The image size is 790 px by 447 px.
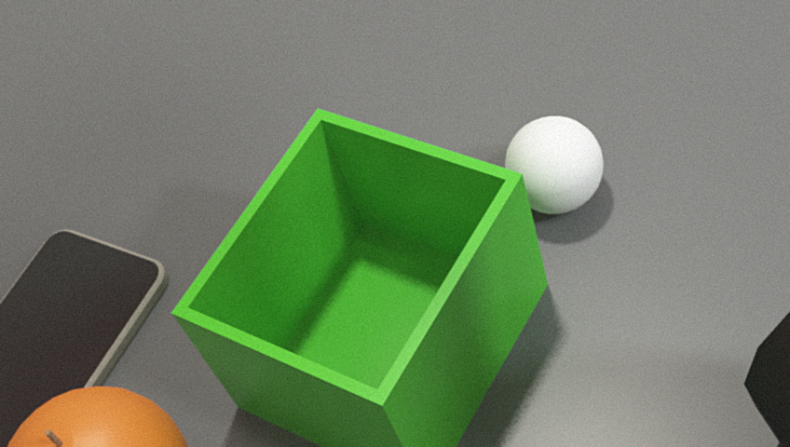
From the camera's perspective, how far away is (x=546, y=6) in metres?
0.635

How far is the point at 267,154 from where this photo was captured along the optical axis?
0.620 metres

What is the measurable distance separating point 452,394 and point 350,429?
0.137 feet

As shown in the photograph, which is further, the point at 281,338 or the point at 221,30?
the point at 221,30

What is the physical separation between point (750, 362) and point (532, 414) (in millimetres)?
89

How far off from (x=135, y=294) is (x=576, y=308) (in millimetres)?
202

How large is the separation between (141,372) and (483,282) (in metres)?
0.175

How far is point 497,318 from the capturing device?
1.647 feet

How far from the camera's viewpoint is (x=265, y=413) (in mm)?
523

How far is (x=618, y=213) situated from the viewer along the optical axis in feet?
1.815

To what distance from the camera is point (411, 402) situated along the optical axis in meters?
0.454

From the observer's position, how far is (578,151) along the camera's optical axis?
1.739 ft

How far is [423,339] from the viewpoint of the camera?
0.446 metres

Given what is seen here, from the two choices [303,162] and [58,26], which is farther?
[58,26]

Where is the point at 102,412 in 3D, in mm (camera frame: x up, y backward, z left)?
(-72, -475, 111)

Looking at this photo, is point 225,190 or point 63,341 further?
point 225,190

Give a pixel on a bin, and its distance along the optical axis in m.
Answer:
(367, 287), 0.557 m

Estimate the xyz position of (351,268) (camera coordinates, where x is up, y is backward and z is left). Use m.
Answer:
(-0.020, -0.564, 0.020)
